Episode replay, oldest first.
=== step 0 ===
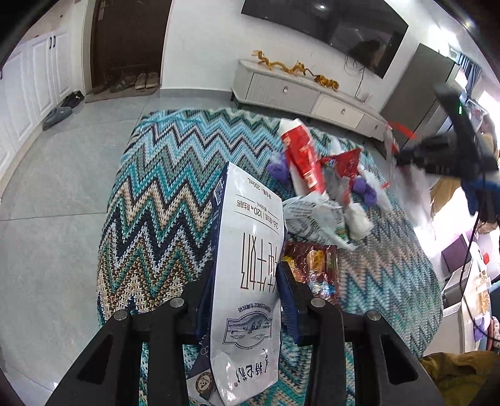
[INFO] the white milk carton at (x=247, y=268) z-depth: 9 cm.
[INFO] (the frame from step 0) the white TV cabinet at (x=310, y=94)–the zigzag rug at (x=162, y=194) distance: 148 cm.
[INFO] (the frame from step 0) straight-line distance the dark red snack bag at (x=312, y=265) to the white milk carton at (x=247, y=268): 14 cm.
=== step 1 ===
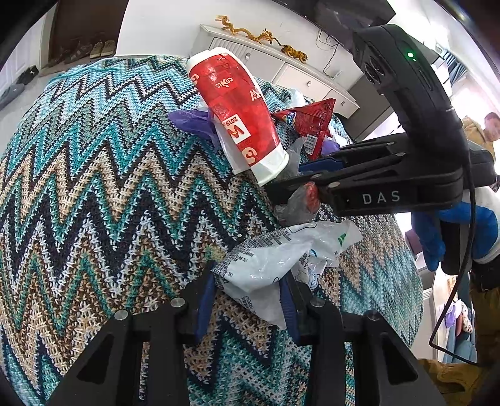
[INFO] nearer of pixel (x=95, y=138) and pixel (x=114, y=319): Pixel (x=114, y=319).
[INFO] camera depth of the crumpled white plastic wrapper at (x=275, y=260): 10 cm.
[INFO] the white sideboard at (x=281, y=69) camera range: 111 cm.
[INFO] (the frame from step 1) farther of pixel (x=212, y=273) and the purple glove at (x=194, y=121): The purple glove at (x=194, y=121).
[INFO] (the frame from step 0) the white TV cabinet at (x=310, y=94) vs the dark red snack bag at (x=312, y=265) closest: The dark red snack bag.
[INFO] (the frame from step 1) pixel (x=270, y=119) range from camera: 14 cm.
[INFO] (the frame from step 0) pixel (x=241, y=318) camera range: 8 cm.
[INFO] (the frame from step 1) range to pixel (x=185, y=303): 7 cm.
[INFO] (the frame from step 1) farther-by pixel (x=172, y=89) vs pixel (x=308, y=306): 11 cm.
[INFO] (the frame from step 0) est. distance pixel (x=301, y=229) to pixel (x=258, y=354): 17 cm.
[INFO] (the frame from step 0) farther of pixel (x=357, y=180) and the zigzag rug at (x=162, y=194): Pixel (x=357, y=180).
